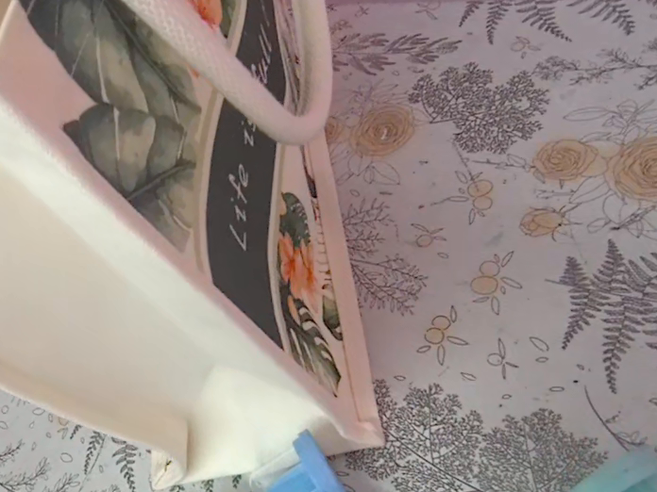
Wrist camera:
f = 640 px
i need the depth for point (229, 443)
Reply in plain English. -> The distance from the camera to point (229, 443) is 348 mm.
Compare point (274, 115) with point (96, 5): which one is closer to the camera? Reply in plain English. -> Of point (274, 115) and point (96, 5), nearest the camera position is point (96, 5).
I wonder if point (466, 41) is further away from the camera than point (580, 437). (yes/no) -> yes
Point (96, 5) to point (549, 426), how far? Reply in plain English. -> Taking depth into account, point (96, 5) and point (549, 426) are 269 mm apart.
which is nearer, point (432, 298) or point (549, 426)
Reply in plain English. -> In the depth comparison of point (432, 298) and point (549, 426), the closer one is point (549, 426).
